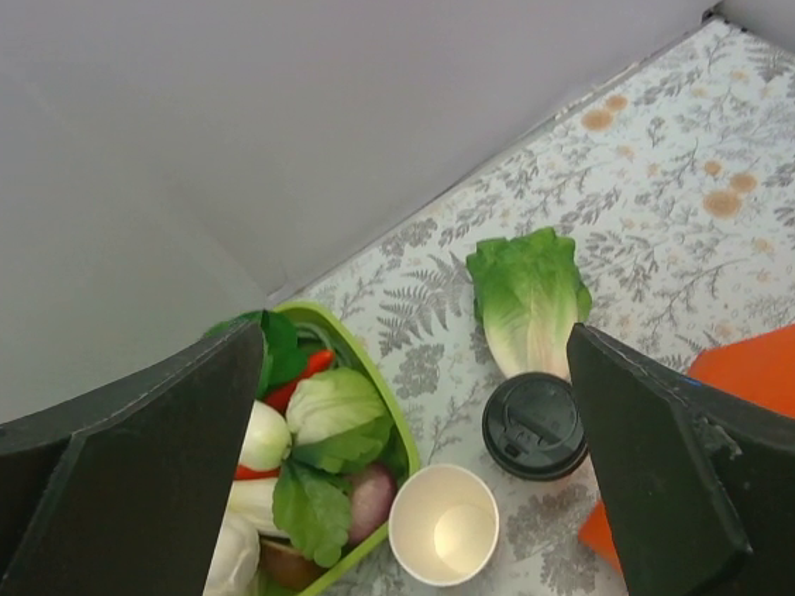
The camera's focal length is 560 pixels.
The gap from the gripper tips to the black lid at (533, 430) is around 328 mm.
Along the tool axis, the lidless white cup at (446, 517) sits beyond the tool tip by 71 mm.
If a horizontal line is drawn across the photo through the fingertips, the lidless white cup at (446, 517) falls below it.
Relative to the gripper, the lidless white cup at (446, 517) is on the right.
